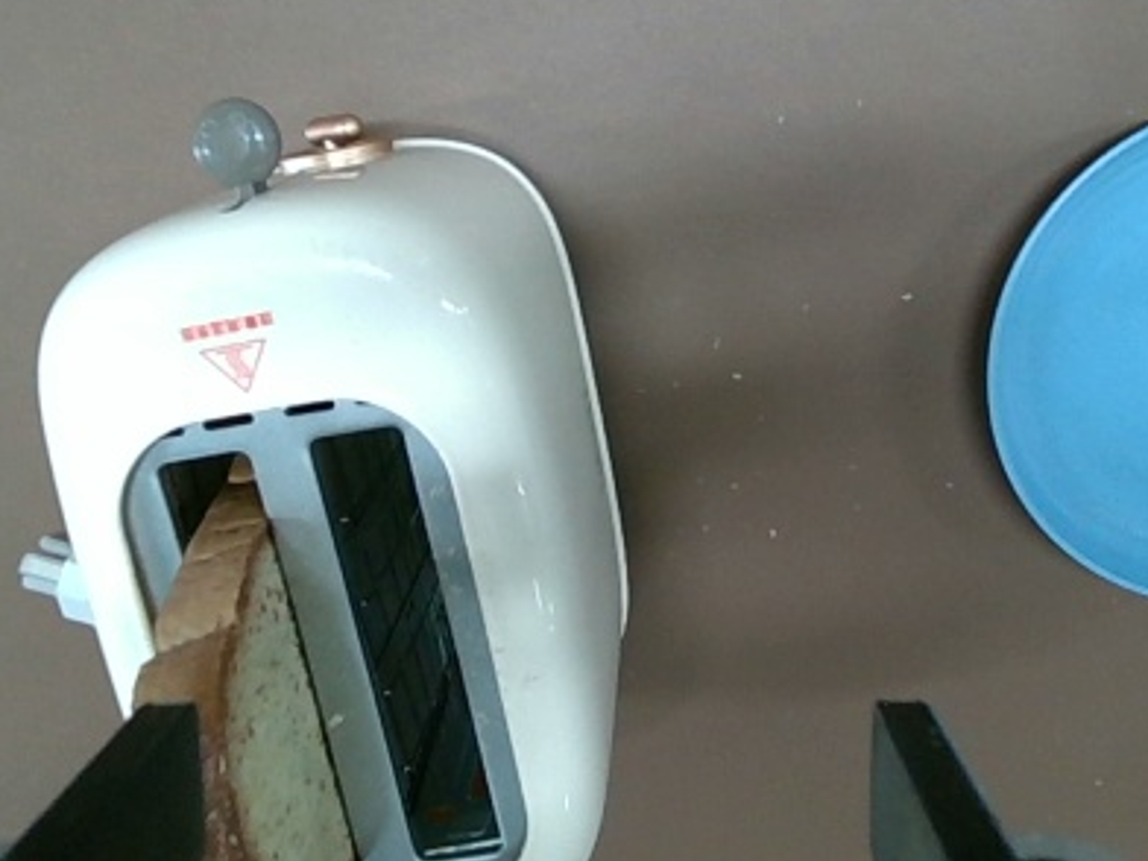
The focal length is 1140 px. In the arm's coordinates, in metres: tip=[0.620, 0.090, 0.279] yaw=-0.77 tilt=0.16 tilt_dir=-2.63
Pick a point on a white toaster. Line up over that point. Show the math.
White toaster: pixel (402, 344)
Where the gripper would land: (619, 279)
Error right in the picture ≈ -0.047 m
Error up in the picture ≈ 0.021 m (as if seen from straight overhead; perspective puts the point's pixel below the landing spot)
Picture right, in the arm's axes = (cos(yaw), sin(yaw)) = (cos(-0.77), sin(-0.77)) = (0.718, -0.696)
Picture up, in the arm's axes = (-sin(yaw), cos(yaw)) = (0.696, 0.718)
Move = error right * picture right + error up * picture up = -0.047 * (0.718, -0.696) + 0.021 * (0.696, 0.718) = (-0.019, 0.048) m
New position = tip + move = (0.620, 0.090) + (-0.019, 0.048) = (0.601, 0.138) m
Length of the move = sqrt((-0.019)^2 + 0.048^2) = 0.052 m
Lined up before the move (within 0.02 m)? 0.052 >= 0.02, so no
